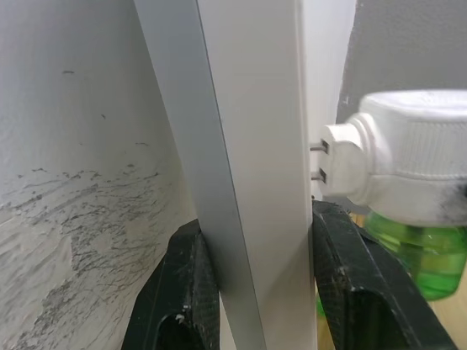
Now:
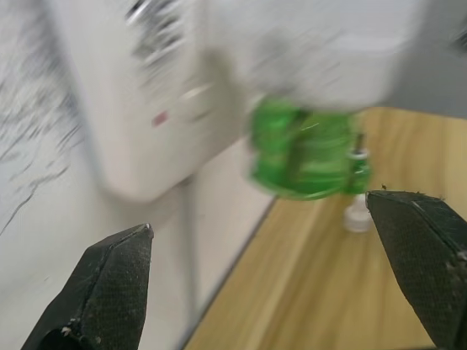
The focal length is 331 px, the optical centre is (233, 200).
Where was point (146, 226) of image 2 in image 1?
moved
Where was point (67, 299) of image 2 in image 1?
on the gripper
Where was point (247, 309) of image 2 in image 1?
out of view
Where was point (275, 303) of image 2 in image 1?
out of view
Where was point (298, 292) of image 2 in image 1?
out of view
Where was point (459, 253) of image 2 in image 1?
on the gripper
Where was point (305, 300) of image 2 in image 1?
out of view
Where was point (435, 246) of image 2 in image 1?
on the gripper
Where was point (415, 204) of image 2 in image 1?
on the gripper
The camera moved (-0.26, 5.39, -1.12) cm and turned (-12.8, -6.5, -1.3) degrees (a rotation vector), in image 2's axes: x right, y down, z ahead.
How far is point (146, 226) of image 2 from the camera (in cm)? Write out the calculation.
In image 1: it moved, so can't triangulate
Depth by eye: about 10.6 cm
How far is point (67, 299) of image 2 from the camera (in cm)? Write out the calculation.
In image 1: it moves with the camera, so can't triangulate
Depth by eye: about 6.6 cm
